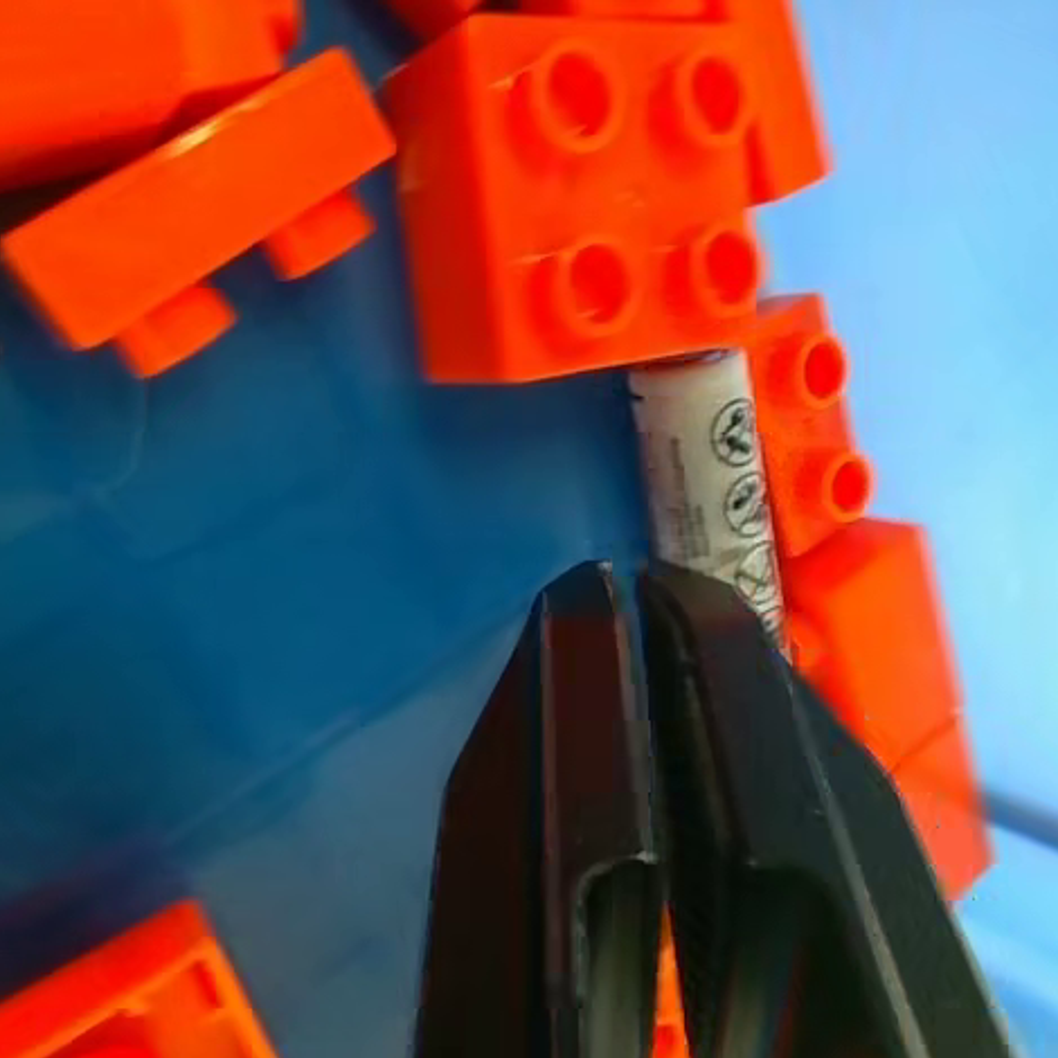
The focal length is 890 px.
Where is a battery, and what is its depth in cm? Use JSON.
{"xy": [707, 487], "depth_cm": 10.6}
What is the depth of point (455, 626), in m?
0.105
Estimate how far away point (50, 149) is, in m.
0.066
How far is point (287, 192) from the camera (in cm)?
7.6
